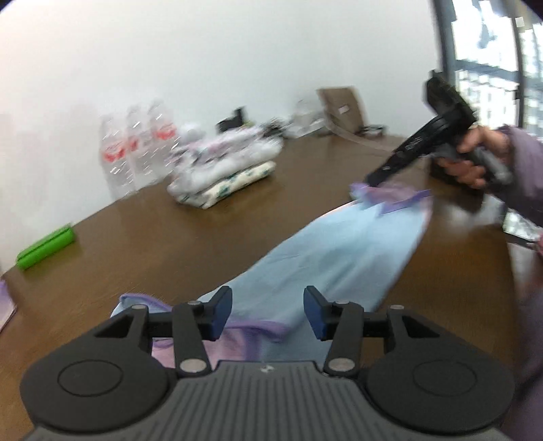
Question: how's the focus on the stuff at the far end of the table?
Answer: soft and blurry

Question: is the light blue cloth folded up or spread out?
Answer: It's spread out lengthwise across the table, with bunched ends.

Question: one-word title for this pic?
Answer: Laundry

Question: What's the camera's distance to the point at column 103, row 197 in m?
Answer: ~0.564 m.

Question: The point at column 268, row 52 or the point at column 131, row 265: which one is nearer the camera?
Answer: The point at column 131, row 265.

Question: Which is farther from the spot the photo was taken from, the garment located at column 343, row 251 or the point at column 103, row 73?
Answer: The point at column 103, row 73.

